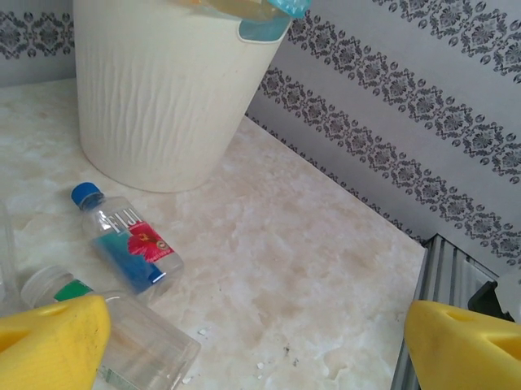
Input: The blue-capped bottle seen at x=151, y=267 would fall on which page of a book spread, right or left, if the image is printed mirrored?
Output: right
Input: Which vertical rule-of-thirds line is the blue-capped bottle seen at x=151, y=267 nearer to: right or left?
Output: left
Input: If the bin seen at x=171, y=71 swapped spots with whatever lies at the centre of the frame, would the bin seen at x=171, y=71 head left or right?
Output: right
